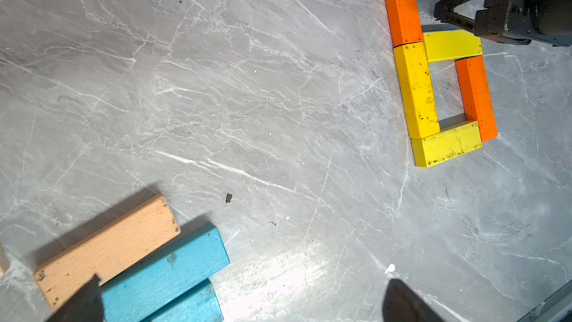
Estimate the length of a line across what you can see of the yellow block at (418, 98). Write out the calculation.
True size ~ 9.0 cm
Edges: (408, 44), (425, 136)
Apparent size = sqrt((425 - 408)**2 + (136 - 44)**2) = 94 px
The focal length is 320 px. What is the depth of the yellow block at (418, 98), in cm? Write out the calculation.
Distance from the camera = focal length * true size / apparent size = 320 * 9.0 / 94 = 30.6 cm
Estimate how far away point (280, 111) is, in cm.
28.6
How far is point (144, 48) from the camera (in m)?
0.247
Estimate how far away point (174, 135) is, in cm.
25.1
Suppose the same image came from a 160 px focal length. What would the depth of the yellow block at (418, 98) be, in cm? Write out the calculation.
Distance from the camera = focal length * true size / apparent size = 160 * 9.0 / 94 = 15.3 cm
